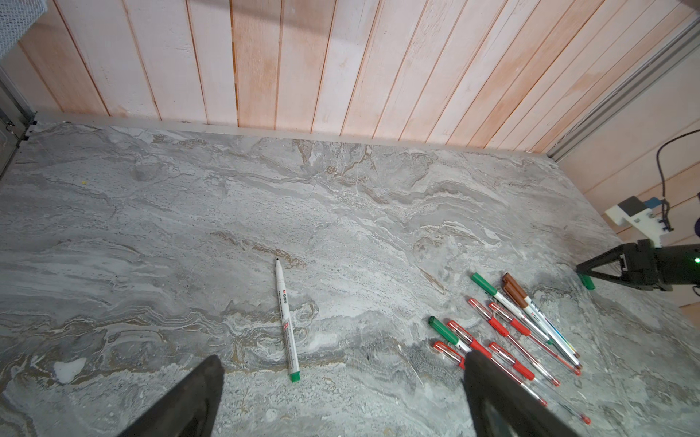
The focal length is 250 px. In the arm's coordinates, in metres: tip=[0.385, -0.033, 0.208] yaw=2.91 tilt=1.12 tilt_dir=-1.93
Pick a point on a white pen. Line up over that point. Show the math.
White pen: at (295, 377)
Going straight down, the gripper lands at: (291, 400)
Offset right in the image ≈ 0.002 m
Offset up in the image ≈ 0.018 m
Image right, in the arm's axes = (cos(yaw), sin(yaw)) = (cos(2.91), sin(2.91)) = (-0.973, 0.230)
Image up, in the arm's axes = (-sin(yaw), cos(yaw)) = (-0.230, -0.973)
Move = offset right × image right + offset up × image up = 0.002 × (-0.973, 0.230) + 0.018 × (-0.230, -0.973) = (-0.006, -0.017) m
New position = tip + move = (0.385, -0.033) + (-0.006, -0.017) = (0.379, -0.050) m
Length of the move = √((-0.006)² + (-0.017)²) = 0.018 m
Lined up already (within 0.02 m)? 0.018 < 0.02, so yes
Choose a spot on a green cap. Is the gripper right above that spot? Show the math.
Green cap: at (434, 322)
Going straight down, the gripper lands at: (291, 400)
Offset right in the image ≈ 0.177 m
Offset up in the image ≈ 0.081 m
Image right, in the arm's axes = (cos(yaw), sin(yaw)) = (cos(2.91), sin(2.91)) = (-0.973, 0.230)
Image up, in the arm's axes = (-sin(yaw), cos(yaw)) = (-0.230, -0.973)
Move = offset right × image right + offset up × image up = 0.177 × (-0.973, 0.230) + 0.081 × (-0.230, -0.973) = (-0.191, -0.038) m
New position = tip + move = (0.385, -0.033) + (-0.191, -0.038) = (0.194, -0.071) m
Length of the move = √((-0.191)² + (-0.038)²) = 0.195 m
Lined up (within 0.02 m)? 0.195 ≥ 0.02, so no
